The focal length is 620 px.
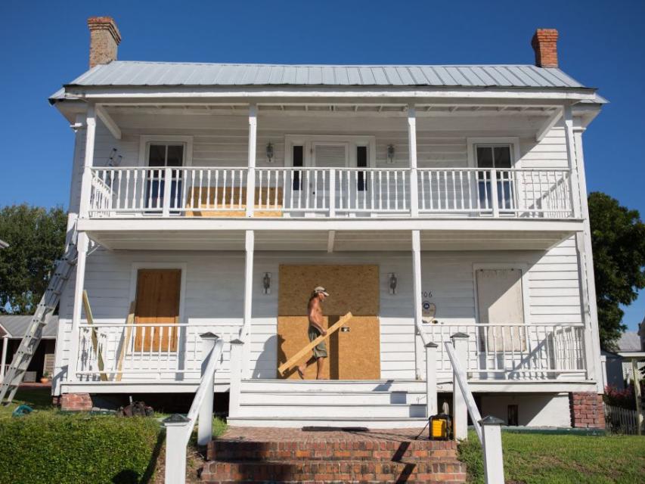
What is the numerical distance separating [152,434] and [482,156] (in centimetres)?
996

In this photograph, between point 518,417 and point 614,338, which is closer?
point 518,417

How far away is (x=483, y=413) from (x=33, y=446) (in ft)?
30.0

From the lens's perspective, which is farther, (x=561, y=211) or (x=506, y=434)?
(x=561, y=211)

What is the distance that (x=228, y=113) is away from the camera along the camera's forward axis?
13.3m

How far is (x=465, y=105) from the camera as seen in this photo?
12.5 metres

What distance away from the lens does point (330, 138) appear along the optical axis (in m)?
14.2

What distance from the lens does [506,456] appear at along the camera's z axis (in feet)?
26.2

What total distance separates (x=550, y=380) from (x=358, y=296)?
4.28 meters

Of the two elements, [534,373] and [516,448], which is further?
[534,373]

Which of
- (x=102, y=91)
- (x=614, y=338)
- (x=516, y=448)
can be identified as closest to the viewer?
(x=516, y=448)

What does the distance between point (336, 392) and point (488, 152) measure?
7.22 metres

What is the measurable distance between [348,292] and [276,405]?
4251 mm

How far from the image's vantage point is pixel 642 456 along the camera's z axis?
8318 mm

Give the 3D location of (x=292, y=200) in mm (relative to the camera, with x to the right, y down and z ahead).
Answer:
(-605, -843, 12466)

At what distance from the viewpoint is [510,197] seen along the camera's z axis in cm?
1306

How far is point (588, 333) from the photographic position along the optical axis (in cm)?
1168

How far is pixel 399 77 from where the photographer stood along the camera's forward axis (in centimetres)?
1371

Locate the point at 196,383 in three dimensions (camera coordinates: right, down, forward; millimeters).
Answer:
(-2287, 2586, 11369)

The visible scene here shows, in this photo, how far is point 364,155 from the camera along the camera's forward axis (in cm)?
1431

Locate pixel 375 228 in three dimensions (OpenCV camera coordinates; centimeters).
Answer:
(103, -26, 1203)

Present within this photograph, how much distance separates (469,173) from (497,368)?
4.05m

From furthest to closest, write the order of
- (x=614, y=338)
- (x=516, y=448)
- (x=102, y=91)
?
1. (x=614, y=338)
2. (x=102, y=91)
3. (x=516, y=448)
